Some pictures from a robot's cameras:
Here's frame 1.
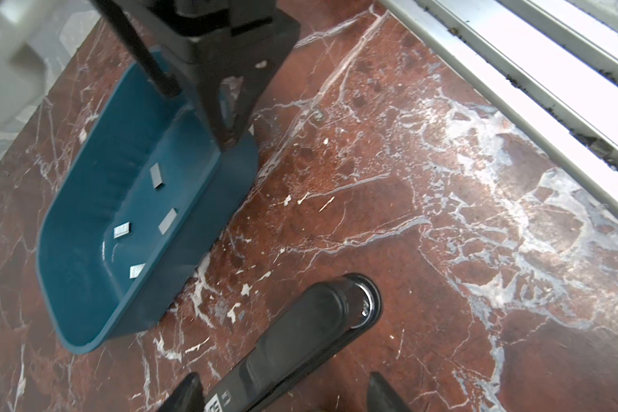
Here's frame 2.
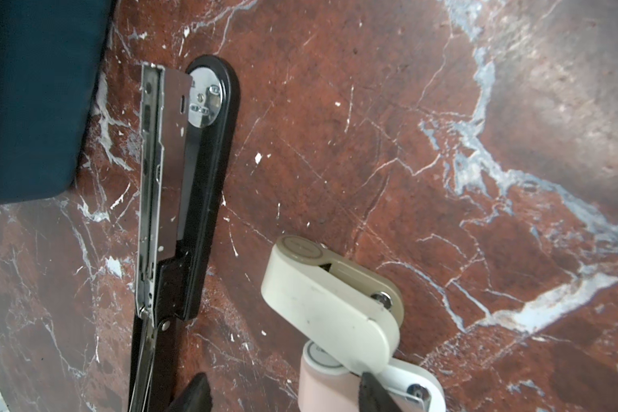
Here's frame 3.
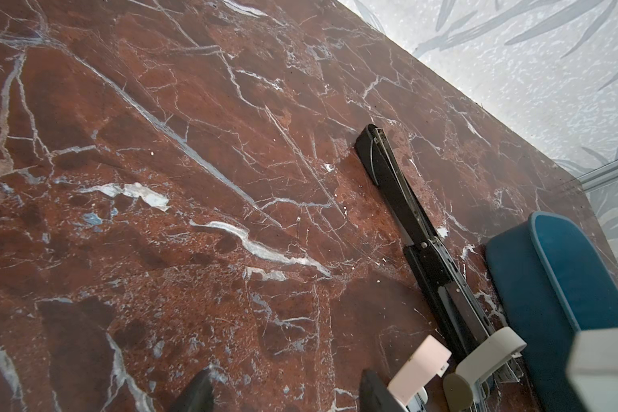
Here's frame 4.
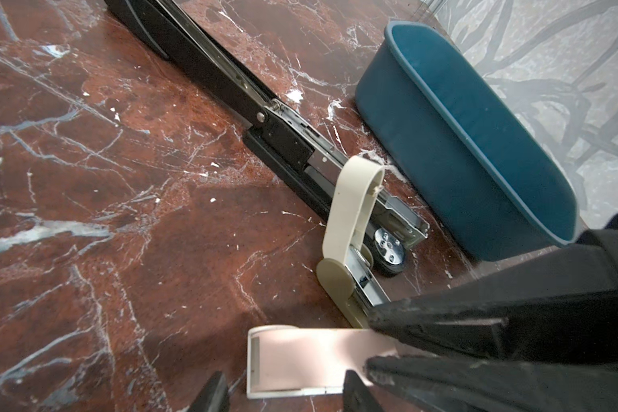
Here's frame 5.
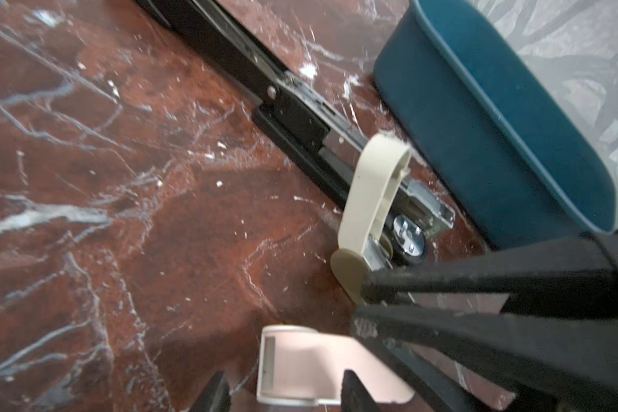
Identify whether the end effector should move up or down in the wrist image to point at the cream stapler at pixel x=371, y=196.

up

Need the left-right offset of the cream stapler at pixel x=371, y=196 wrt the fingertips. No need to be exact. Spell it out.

right four centimetres

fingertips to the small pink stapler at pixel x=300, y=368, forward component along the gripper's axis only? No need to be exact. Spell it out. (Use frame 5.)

one centimetre

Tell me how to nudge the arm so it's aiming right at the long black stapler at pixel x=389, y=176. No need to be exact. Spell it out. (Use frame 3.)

right twelve centimetres and up zero centimetres

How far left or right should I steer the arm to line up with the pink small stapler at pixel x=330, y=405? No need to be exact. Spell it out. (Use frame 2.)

right two centimetres

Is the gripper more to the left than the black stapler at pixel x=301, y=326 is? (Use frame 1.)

yes

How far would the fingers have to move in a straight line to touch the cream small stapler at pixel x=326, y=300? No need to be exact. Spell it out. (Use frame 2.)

three centimetres

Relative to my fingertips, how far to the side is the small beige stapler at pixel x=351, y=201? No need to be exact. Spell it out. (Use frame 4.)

right three centimetres

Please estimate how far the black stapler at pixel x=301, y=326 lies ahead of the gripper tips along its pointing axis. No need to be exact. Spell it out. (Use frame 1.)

five centimetres

